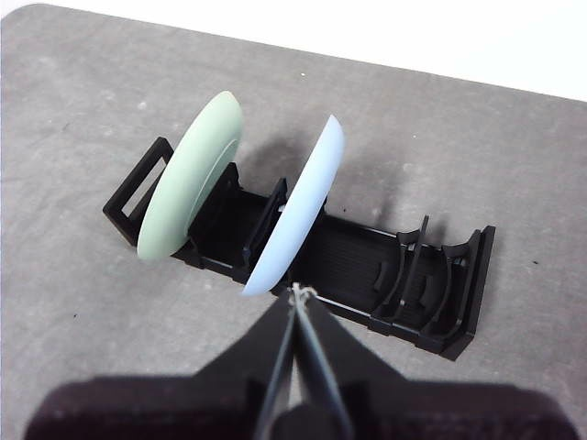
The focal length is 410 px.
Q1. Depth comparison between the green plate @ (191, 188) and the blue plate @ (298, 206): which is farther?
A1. the green plate

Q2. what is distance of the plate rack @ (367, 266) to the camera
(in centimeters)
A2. 47.2 centimeters

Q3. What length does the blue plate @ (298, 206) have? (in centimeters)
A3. 15.8 centimeters

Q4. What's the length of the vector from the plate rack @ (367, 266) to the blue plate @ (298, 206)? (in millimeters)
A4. 192 millimeters

